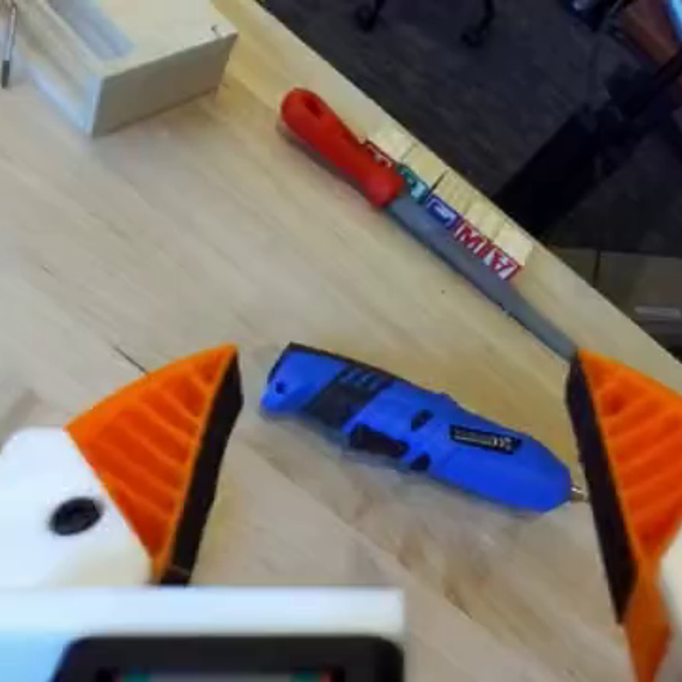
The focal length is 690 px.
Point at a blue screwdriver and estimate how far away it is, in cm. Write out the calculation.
Position in the image: (419, 434)
Endpoints: (267, 372), (570, 488)
Span in pixels = √((570 - 267)² + (488 - 372)²) = 324 px
True span ≈ 19.8 cm
Depth = focal length · true span / span in pixels = 690 · 19.8 / 324 = 42.2 cm
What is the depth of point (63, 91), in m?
0.42
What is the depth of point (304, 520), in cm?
37.9
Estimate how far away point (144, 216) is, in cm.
42.0
